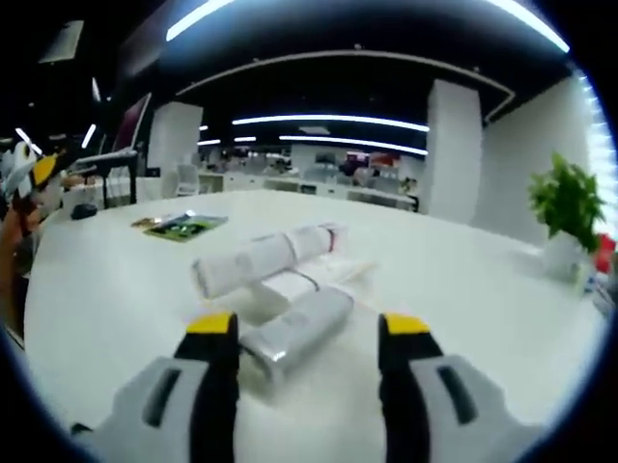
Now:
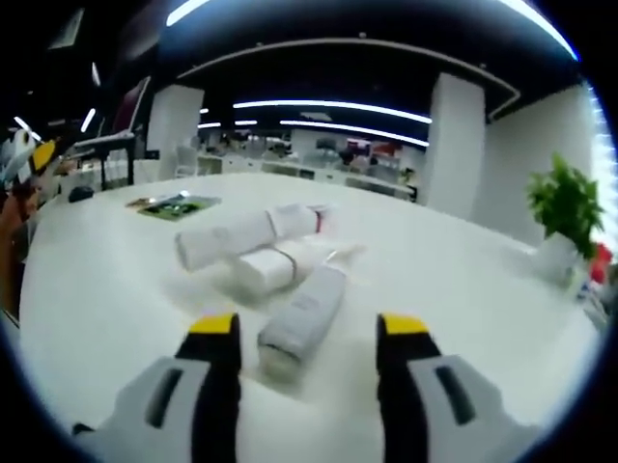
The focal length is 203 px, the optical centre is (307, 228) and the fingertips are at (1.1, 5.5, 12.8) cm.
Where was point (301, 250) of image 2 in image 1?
[320, 270]
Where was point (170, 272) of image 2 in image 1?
[184, 297]
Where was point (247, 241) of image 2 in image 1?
[268, 266]
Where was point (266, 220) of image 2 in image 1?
[285, 243]
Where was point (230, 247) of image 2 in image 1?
[251, 273]
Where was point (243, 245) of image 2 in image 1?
[264, 270]
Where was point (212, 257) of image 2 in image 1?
[234, 283]
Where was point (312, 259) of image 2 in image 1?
[332, 280]
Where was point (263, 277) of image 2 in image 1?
[288, 303]
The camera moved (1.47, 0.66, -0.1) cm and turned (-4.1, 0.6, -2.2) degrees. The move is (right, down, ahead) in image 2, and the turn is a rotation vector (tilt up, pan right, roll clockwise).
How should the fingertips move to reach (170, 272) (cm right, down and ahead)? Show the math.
Match in image 1: (184, 297)
Lens distortion: too large to triangulate
Estimated depth ≈ 16.1 cm
Right of the camera ≈ -13.3 cm
Down from the camera ≈ 4.3 cm
Offset = (right, down, depth) - fingertips = (-13.3, 4.3, 16.1) - (1.1, 5.5, 12.8) = (-14.4, -1.2, 3.3) cm
Between the fingers? no
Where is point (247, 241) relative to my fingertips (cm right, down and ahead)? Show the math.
Match in image 1: (268, 266)
Lens distortion: small
With the camera's turn undone = (268, 266) rotated by (4.1, -0.6, 2.2) degrees = (265, 250)
Disparity in x = 265 - 247 = 18 px
Pixels from centre = 265 - 307 = -42 px
Depth = (focal length · move right - pixels from centre · move ahead) / disparity = (203 · 1.47 - (-42) · (-0.1)) / 18 = (298.41 - 4.2) / 18 = 294.21 / 18 = 16.3 cm
Right of the camera ≈ -5.0 cm
Down from the camera ≈ 1.1 cm
Offset = (right, down, depth) - fingertips = (-5.0, 1.1, 16.3) - (1.1, 5.5, 12.8) = (-6.1, -4.4, 3.5) cm
Between the fingers? no
